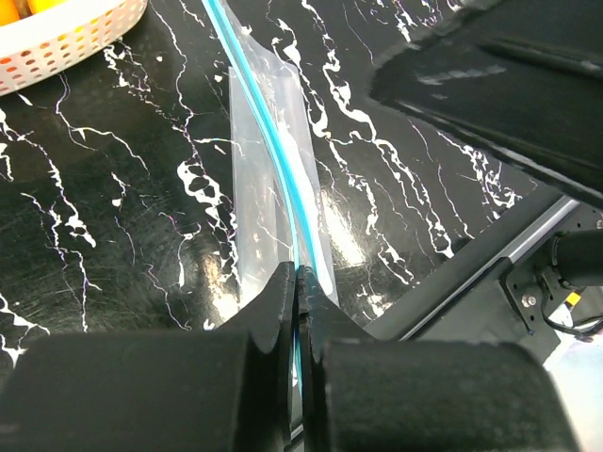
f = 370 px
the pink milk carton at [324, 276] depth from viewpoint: No pink milk carton in this image
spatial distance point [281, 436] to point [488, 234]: 40 cm
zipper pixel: [270, 137]
